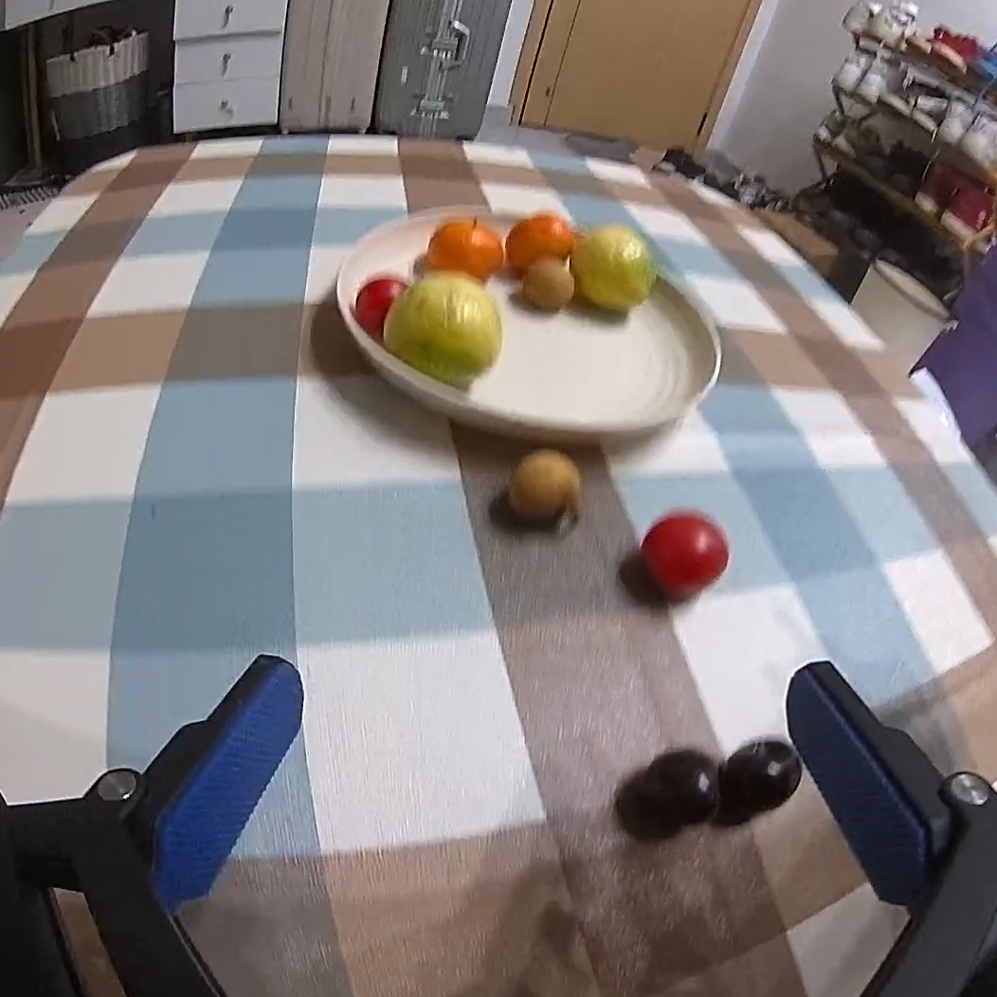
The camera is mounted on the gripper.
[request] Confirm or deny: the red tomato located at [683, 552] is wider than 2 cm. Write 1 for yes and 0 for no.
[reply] 1
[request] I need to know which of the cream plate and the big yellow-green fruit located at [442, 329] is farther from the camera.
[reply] the cream plate
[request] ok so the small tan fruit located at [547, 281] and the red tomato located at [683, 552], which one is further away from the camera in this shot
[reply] The farther one is the small tan fruit.
